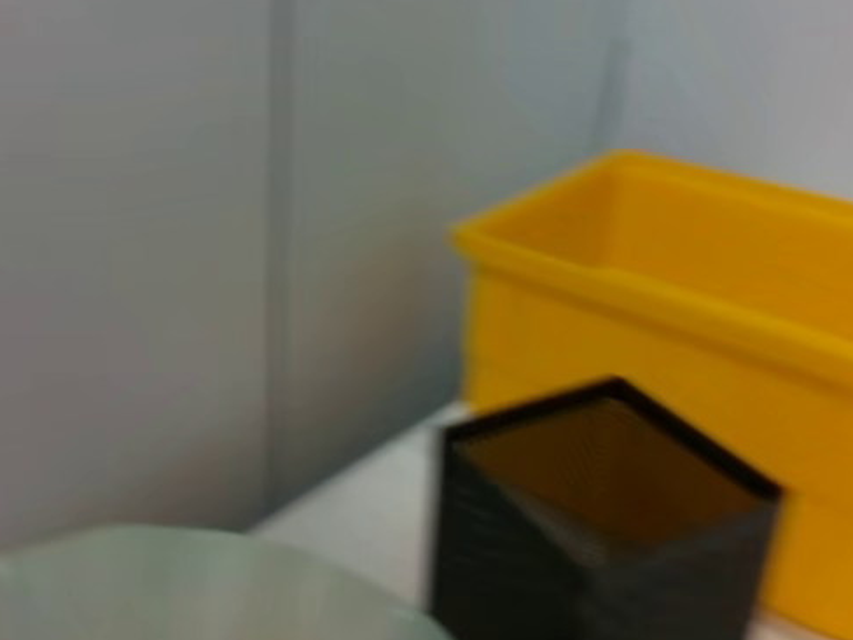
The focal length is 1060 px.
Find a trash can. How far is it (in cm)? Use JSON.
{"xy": [600, 528], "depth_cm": 35.9}
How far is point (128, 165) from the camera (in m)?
0.38
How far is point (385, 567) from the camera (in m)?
0.43
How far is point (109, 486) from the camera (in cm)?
42.0
